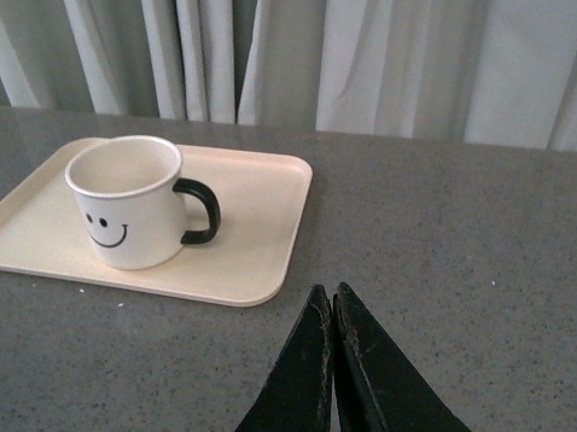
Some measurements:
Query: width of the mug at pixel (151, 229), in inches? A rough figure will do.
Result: approximately 4 in
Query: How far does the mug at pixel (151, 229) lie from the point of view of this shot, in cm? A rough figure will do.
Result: approximately 39 cm
